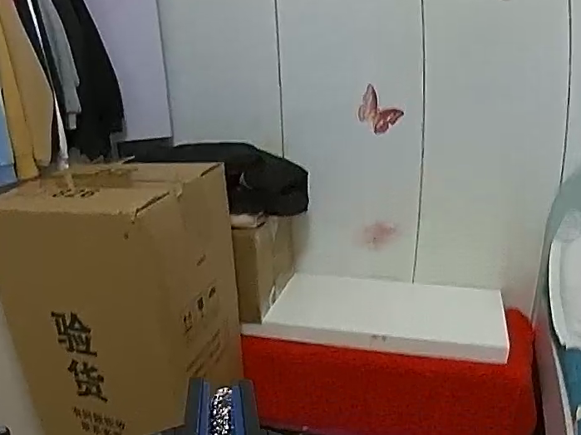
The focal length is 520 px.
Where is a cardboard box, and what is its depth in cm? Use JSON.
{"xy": [114, 271], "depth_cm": 89.5}
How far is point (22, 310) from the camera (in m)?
1.072
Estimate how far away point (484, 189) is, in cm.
122.4
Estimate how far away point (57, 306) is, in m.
1.007
